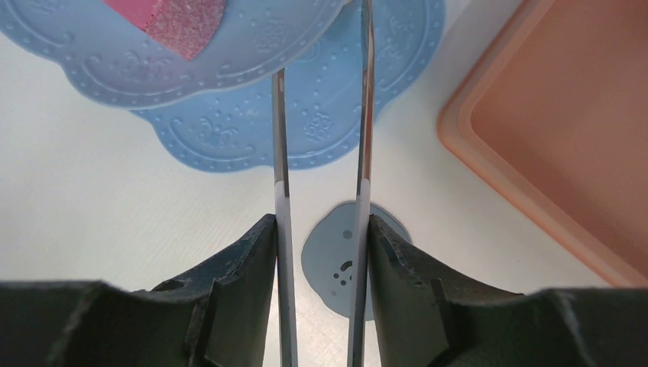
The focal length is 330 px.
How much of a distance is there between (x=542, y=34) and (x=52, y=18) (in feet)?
0.876

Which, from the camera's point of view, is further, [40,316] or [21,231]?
[21,231]

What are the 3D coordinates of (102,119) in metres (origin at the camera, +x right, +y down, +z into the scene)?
(-0.189, -0.054, 0.276)

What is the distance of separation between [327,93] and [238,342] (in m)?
0.193

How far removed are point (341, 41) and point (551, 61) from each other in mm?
137

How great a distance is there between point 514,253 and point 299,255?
0.157m

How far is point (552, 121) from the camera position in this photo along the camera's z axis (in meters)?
0.207

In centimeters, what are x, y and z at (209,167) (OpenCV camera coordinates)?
(-8.5, -1.2, 24.0)

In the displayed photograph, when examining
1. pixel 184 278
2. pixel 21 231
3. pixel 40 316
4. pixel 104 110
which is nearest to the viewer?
pixel 40 316

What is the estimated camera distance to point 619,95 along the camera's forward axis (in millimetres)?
200

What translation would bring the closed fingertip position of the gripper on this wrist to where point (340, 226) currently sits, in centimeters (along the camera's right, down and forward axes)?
(1.2, 1.6, 10.0)

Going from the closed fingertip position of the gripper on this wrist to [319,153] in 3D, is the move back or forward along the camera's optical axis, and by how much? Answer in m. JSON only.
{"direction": "forward", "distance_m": 0.081}

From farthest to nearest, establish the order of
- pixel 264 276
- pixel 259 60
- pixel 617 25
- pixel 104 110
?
pixel 104 110
pixel 617 25
pixel 259 60
pixel 264 276

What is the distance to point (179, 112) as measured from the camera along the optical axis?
0.252 metres

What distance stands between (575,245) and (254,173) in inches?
8.81

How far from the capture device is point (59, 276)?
295 mm

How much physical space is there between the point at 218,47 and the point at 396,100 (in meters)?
0.138

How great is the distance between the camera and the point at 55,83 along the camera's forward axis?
0.917ft

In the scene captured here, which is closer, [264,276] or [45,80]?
[264,276]

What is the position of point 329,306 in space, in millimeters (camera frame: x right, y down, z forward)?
(2, 96, 257)

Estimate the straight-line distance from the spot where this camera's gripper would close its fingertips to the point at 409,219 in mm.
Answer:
112

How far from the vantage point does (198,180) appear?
0.266 m

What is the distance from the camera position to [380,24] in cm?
22.9

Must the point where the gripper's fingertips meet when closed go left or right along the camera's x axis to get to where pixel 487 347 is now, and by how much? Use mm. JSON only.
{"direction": "right", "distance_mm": 25}

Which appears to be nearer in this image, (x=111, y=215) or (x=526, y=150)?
(x=526, y=150)

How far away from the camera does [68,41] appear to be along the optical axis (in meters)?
0.150

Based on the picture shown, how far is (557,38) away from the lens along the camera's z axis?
0.203 m
